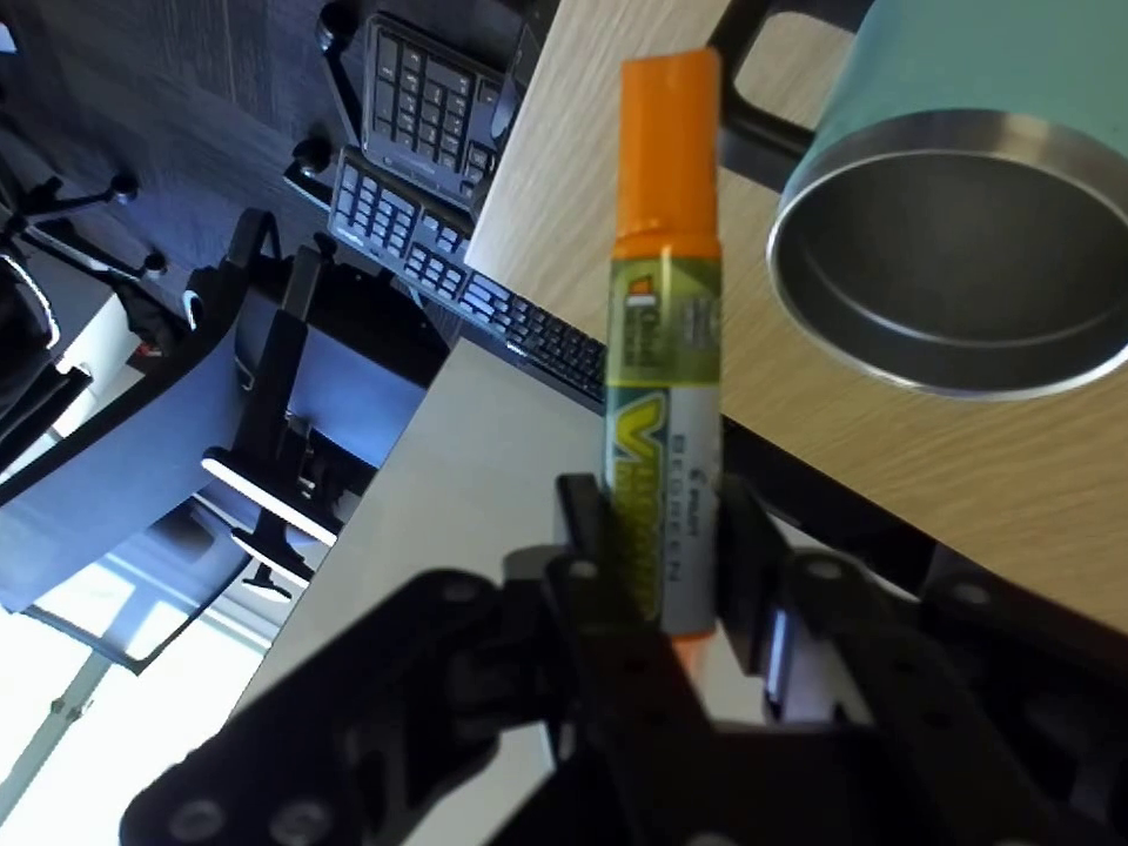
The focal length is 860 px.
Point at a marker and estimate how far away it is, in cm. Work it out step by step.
Location: (662, 471)
Endpoints: (608, 363), (719, 363)
Apparent span = 719 - 608 = 111 px
Actual span ≈ 2.0 cm
Distance = focal length × actual span / apparent span = 860 × 2.0 / 111 = 15.5 cm
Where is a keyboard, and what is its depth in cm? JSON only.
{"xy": [432, 92], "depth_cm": 60.7}
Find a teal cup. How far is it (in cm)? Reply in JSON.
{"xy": [986, 186], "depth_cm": 21.9}
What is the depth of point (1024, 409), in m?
0.409
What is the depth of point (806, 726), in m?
0.098
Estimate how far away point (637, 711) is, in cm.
8.9
